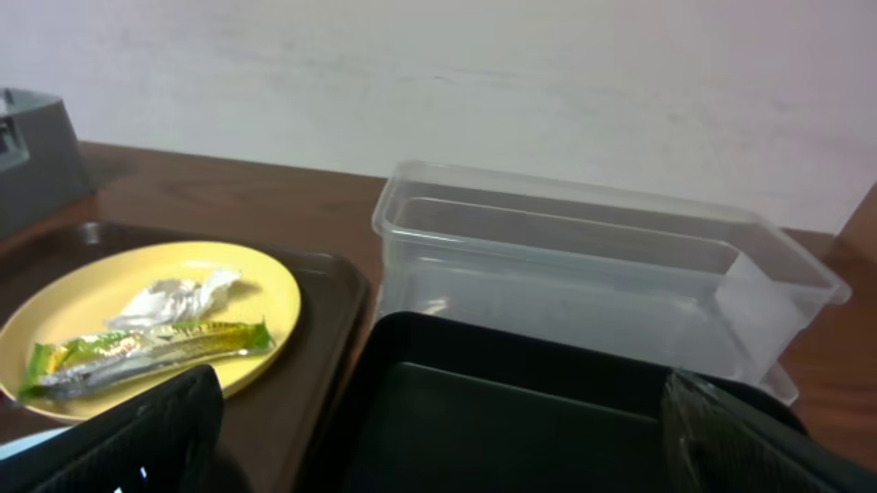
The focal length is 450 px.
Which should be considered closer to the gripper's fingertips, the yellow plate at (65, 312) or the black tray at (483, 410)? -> the black tray
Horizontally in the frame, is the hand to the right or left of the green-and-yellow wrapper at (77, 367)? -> right
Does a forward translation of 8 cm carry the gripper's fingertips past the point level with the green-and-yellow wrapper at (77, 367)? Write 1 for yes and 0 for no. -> 0
